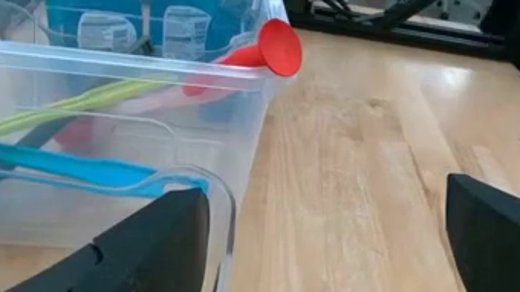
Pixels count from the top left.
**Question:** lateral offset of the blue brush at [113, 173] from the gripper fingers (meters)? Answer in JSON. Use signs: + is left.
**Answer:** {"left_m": 0.107}

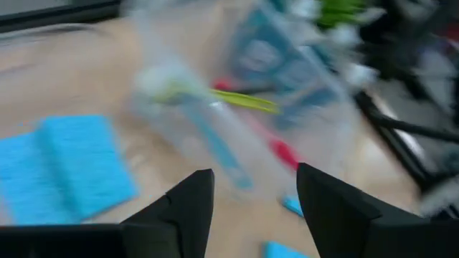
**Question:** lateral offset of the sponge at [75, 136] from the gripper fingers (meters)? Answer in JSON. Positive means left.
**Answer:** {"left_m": 0.167}

